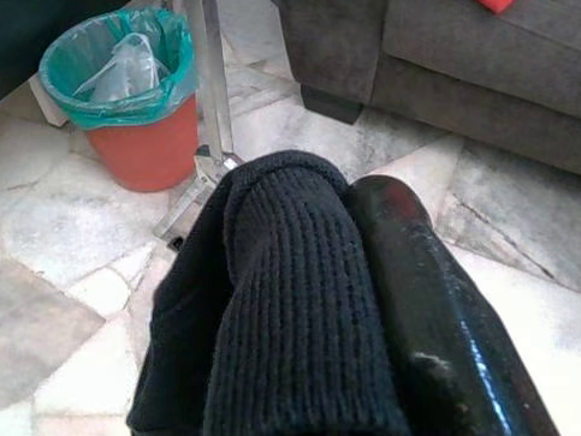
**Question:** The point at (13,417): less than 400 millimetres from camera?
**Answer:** no

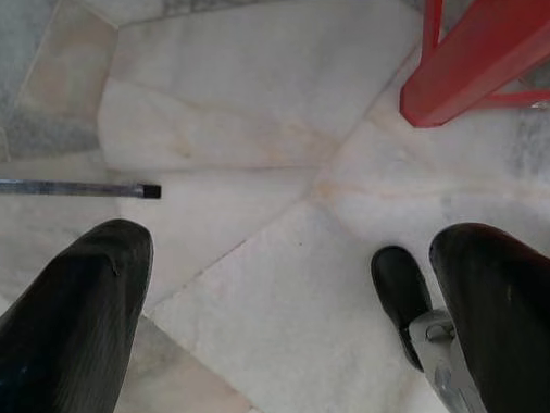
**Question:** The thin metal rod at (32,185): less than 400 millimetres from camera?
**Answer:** no

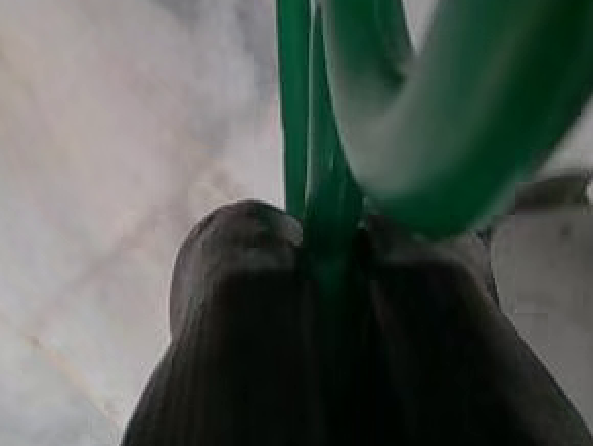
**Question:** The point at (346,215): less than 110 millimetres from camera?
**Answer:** yes

